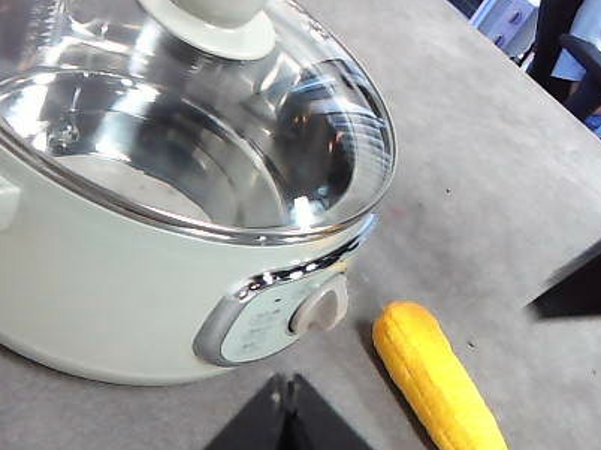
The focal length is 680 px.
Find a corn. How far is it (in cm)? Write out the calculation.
Pixel: (413, 346)
Edges: (417, 416), (472, 383)
Size in pixels = sqrt((472 - 417)**2 + (416 - 383)**2) = 64 px
Actual size ~ 4.3 cm
Distance from the camera = focal length * actual size / size in pixels = 680 * 4.3 / 64 = 45.7 cm
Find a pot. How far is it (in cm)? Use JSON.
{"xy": [136, 171], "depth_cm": 45.4}
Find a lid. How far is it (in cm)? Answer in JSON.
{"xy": [136, 117], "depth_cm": 43.4}
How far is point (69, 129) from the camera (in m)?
0.416
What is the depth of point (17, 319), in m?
0.308
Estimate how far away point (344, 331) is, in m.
0.470
